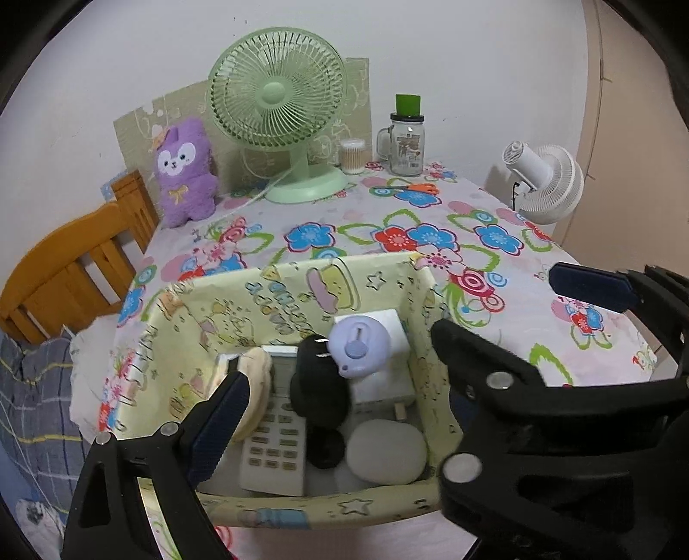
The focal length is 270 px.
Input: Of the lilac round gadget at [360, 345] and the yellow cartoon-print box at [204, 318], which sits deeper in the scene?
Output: yellow cartoon-print box
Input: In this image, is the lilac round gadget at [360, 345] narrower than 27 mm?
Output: No
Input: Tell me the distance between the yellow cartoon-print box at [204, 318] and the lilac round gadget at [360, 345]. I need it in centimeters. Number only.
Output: 12.9
